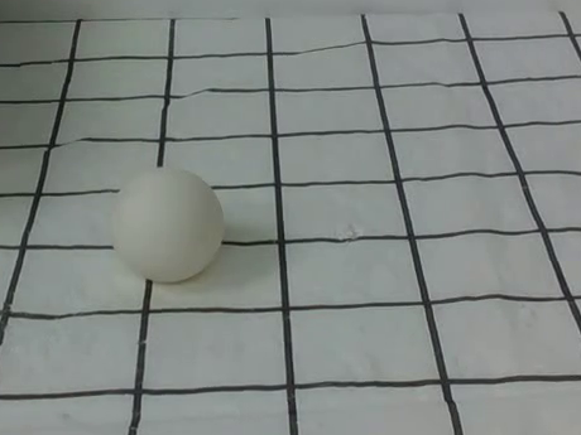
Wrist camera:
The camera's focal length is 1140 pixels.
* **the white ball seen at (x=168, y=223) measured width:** 3.8 cm
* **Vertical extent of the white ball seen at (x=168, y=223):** 3.6 cm
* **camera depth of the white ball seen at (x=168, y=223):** 38.6 cm
